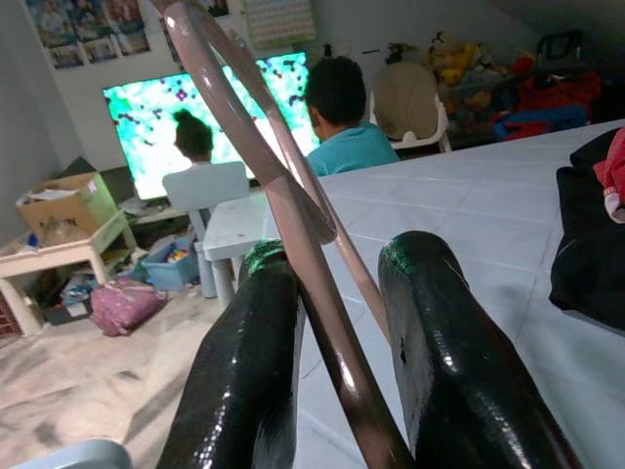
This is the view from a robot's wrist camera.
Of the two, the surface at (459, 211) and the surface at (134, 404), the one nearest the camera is the surface at (459, 211).
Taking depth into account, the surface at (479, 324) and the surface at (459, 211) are 435 millimeters apart.
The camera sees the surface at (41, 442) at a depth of 1261 millimeters.
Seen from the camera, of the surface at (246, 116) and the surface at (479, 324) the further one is the surface at (246, 116).
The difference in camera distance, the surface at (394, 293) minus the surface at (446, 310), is 21 millimeters.
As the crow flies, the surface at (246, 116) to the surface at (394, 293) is 52 millimeters.
